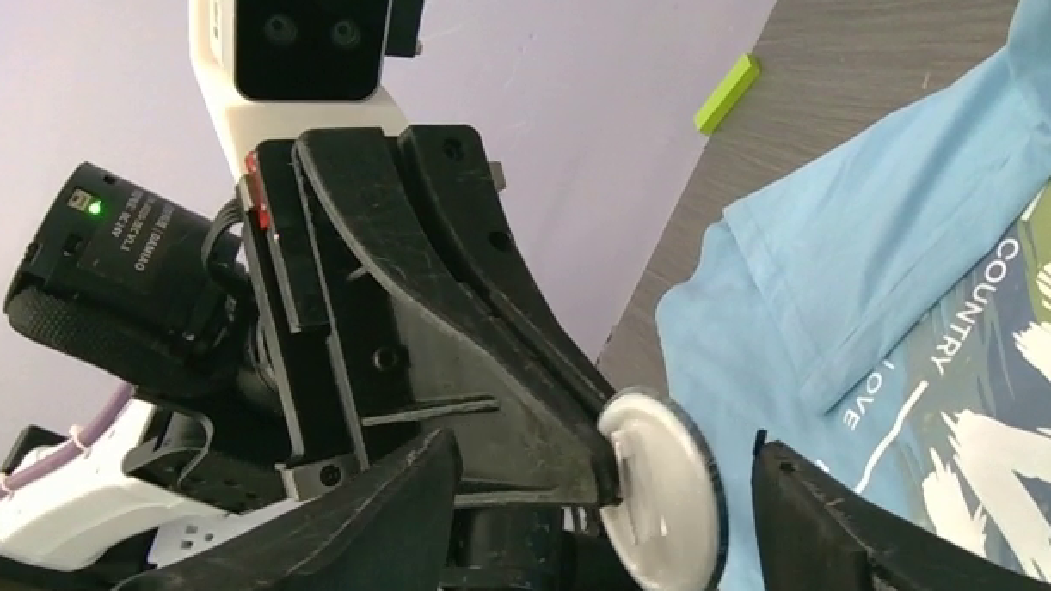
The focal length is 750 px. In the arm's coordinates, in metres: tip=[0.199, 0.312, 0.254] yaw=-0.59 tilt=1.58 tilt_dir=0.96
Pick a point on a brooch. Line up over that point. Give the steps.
Brooch: at (664, 495)
Spot straight below the gripper: (601, 458)
Gap right in the image ≈ 0.008 m
Gap up in the image ≈ -0.010 m
Image right, in the arm's axes = (cos(yaw), sin(yaw)) = (cos(-0.59), sin(-0.59)) = (0.831, -0.556)
Image up, in the arm's axes = (-sin(yaw), cos(yaw)) = (0.556, 0.831)
Move = gap right × image right + gap up × image up = 0.008 × (0.831, -0.556) + (-0.010) × (0.556, 0.831) = (0.001, -0.013) m
New position = tip + move = (0.199, 0.312) + (0.001, -0.013) = (0.200, 0.299) m
Length of the move = √(0.001² + (-0.013)²) = 0.013 m
Lined up to begin with (within 0.02 m)? 0.013 < 0.02, so yes
